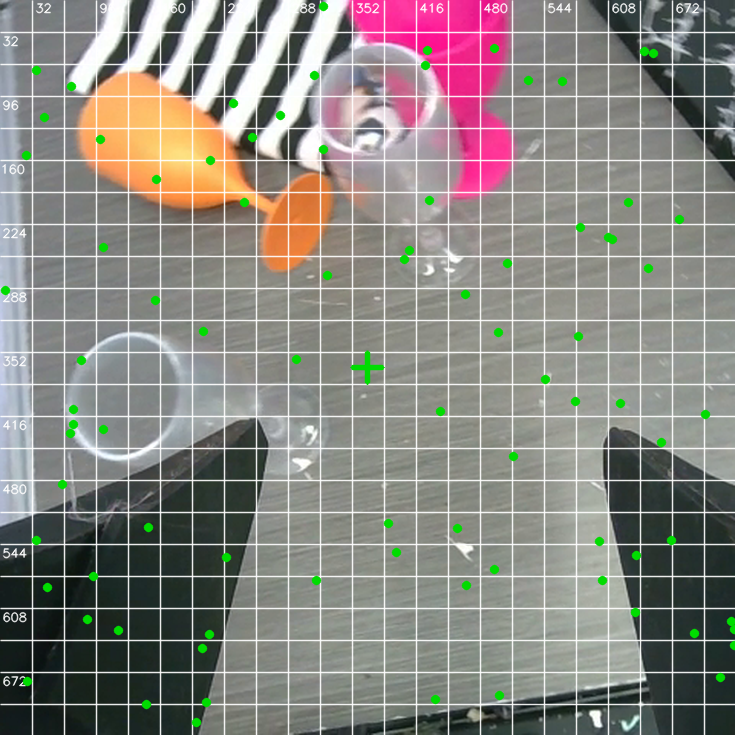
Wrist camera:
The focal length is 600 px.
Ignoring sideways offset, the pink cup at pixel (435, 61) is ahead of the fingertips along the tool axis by 21.9 cm.
